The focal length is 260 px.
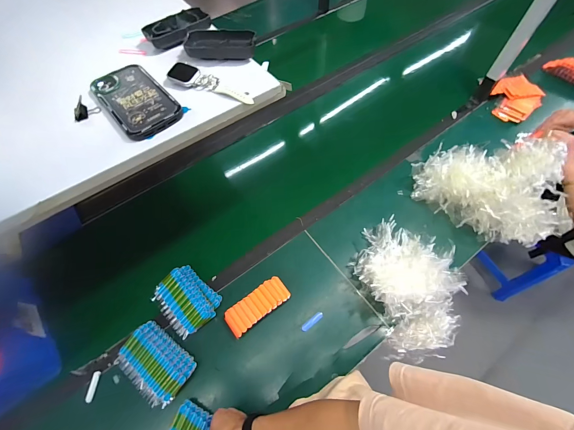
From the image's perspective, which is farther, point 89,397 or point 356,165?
point 356,165

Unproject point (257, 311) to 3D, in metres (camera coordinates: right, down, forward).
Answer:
(-0.072, 0.239, 0.649)

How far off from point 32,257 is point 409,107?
5.013 feet

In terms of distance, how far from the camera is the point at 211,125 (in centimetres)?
38.1

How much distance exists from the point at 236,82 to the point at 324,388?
644 mm

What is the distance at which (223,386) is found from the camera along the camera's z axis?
623mm

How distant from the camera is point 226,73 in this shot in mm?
411

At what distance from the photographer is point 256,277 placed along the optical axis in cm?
73.8

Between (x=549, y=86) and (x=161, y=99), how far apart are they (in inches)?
63.91

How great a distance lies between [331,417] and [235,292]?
1.394 ft

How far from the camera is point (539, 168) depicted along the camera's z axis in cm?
63.7

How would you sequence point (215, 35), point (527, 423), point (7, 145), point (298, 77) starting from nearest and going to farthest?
point (527, 423), point (215, 35), point (7, 145), point (298, 77)

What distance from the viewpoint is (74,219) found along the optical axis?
80.3 centimetres

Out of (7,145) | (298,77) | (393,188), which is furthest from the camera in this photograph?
(298,77)

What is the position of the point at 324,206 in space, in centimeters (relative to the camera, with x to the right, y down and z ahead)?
(11.8, -2.6, 81.6)

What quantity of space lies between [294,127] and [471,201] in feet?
4.893

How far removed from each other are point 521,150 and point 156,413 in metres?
1.115

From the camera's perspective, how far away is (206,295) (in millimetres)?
689

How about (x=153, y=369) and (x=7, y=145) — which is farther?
(x=153, y=369)

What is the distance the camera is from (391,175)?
860mm

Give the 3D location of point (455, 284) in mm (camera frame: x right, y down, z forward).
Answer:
(364, 149, 564)

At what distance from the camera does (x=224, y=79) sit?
1.315ft

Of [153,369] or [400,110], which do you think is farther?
[400,110]
